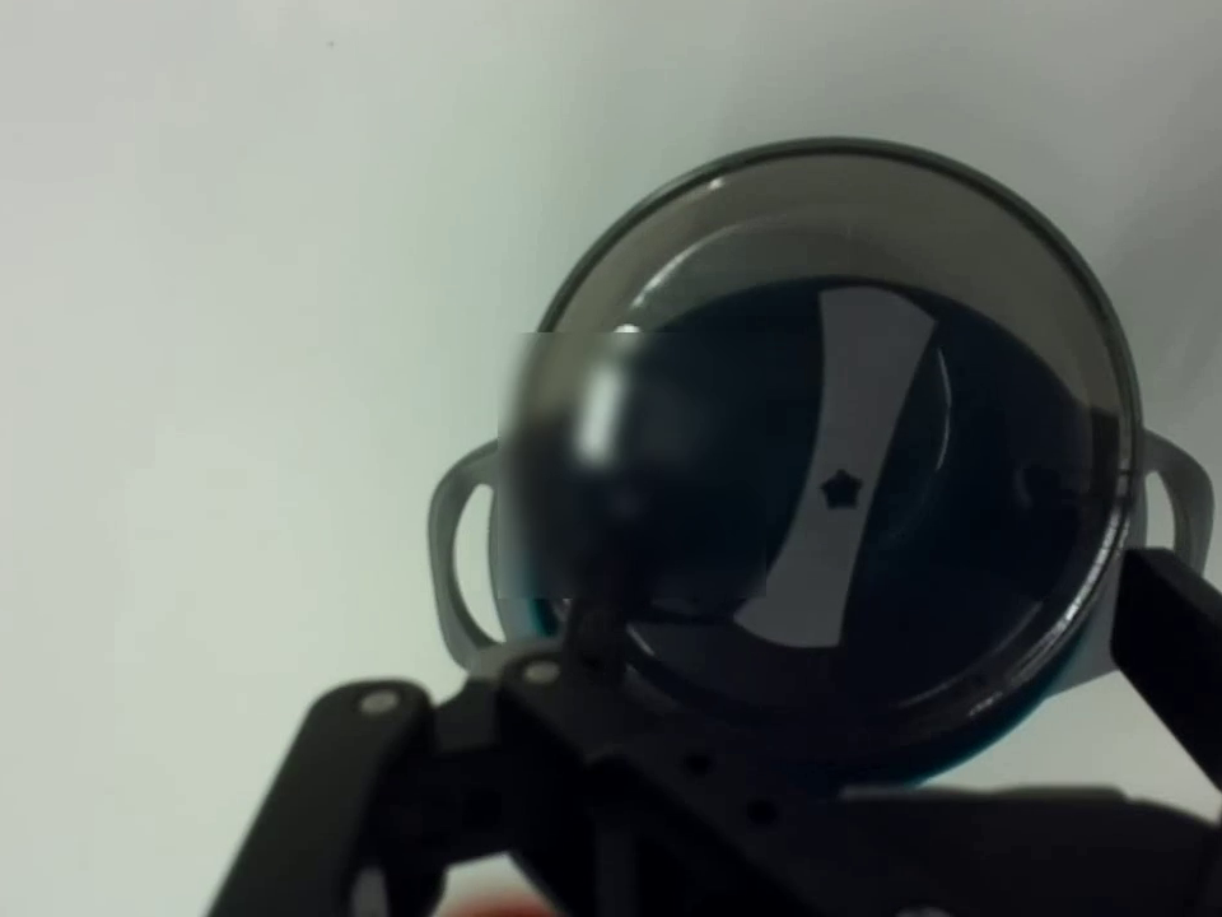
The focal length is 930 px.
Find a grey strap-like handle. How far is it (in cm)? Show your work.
Pixel: (863, 395)
Endpoints: (789, 644), (882, 290)
Apparent size = sqrt((882 - 789)^2 + (644 - 290)^2) = 366 px
Real size ≈ 6.4 cm
Distance from the camera = focal length * real size / apparent size = 930 * 6.4 / 366 = 16.3 cm
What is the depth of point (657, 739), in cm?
9.6
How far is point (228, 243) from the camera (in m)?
0.235
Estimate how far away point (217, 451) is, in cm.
25.6
